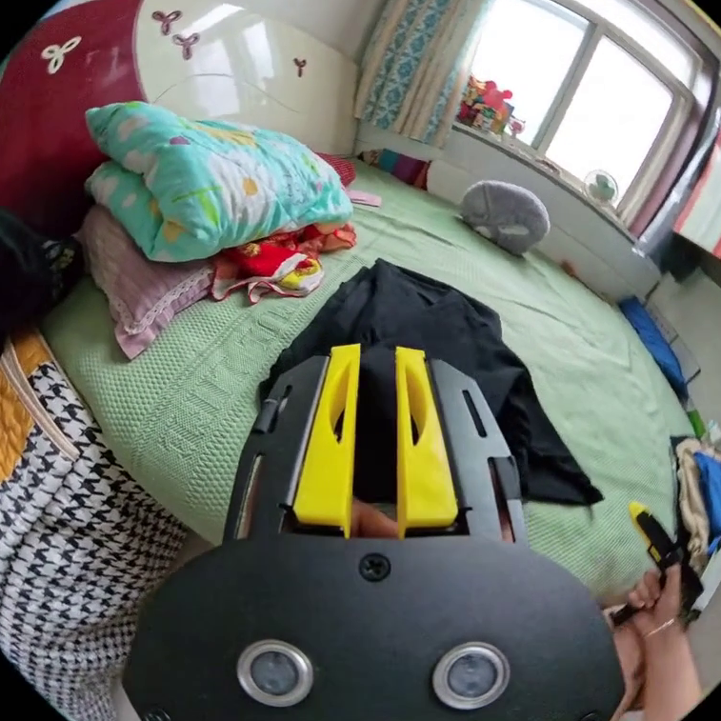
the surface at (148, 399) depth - 261 mm
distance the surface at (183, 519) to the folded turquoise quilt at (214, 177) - 411 mm
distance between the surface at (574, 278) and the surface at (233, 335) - 1821 mm
